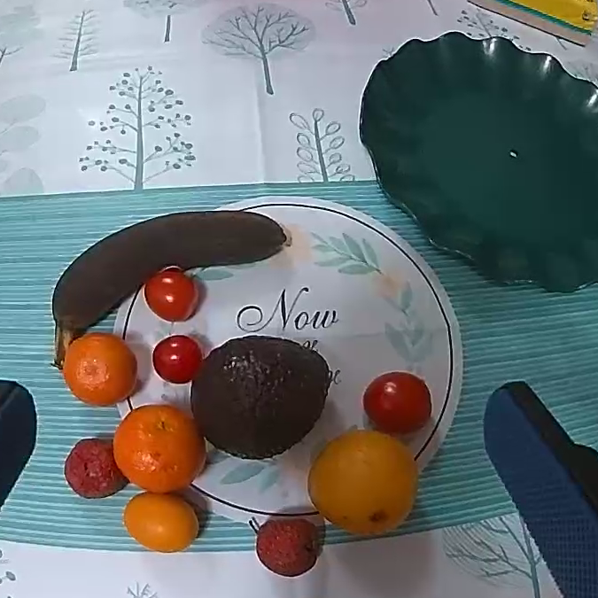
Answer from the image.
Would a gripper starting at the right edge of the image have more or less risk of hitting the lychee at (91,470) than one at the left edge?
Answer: less
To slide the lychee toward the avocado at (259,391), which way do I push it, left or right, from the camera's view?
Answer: right
